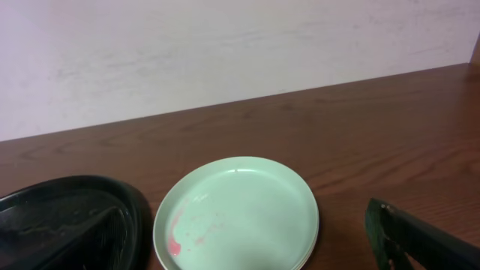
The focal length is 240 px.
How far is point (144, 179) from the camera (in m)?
0.408
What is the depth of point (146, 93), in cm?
59.9
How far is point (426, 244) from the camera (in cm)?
6.5
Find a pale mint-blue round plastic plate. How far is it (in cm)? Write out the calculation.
Position in the image: (237, 217)
Endpoints: (157, 213), (318, 213)
Size in the image = 318 - 157 = 161 px
True size ≈ 18.9 cm
Depth = focal length · true size / size in the image = 240 · 18.9 / 161 = 28.2 cm
